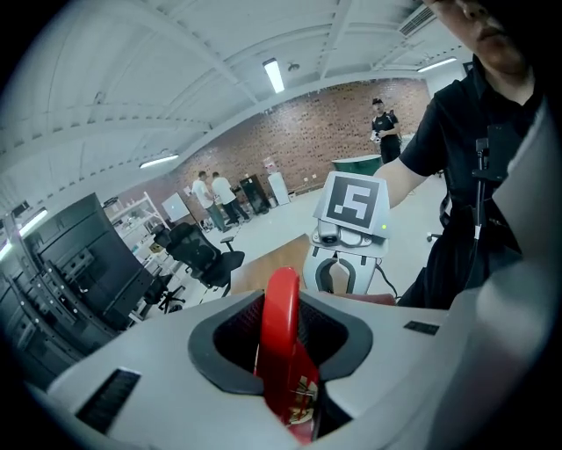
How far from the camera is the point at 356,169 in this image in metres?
2.733

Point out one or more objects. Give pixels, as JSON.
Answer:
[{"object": "brick wall", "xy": [211, 190]}]

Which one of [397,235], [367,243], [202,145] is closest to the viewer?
[367,243]

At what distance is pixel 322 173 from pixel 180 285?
4.285 m

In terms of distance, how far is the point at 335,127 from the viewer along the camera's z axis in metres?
2.778

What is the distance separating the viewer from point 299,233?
222.9 cm

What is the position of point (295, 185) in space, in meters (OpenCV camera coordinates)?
(0.534, -0.982, 3.667)

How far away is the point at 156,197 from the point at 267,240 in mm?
4380

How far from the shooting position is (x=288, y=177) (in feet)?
11.772

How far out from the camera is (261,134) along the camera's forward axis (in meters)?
3.114

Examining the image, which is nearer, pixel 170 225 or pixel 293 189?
pixel 293 189

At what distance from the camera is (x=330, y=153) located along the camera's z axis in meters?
3.112

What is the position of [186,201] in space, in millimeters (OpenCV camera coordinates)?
(-3266, -678, 4252)

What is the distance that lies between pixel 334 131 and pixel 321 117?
1.538ft

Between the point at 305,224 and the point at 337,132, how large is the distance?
8.417 ft

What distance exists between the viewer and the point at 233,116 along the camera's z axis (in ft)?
9.556

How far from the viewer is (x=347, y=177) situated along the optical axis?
0.139 metres

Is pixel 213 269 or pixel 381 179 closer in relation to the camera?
pixel 381 179
